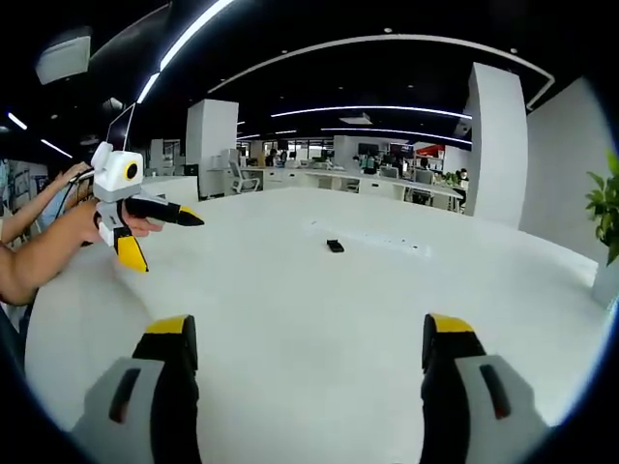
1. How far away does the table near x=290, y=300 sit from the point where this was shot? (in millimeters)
208 mm
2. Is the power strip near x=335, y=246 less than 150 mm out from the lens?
no
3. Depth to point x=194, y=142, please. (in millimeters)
4096 mm
